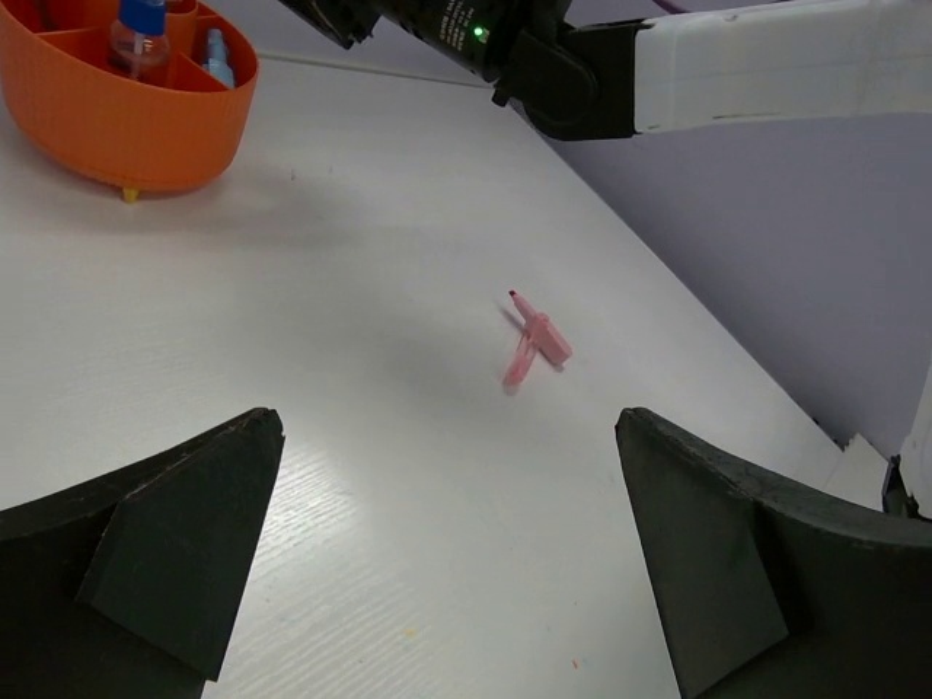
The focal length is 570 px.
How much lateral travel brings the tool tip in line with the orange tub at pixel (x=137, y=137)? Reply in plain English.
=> Seen from the wrist camera, the orange tub at pixel (x=137, y=137) is offset from the fingertips by 20.0 cm to the left.
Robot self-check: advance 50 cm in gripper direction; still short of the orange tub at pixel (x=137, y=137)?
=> no
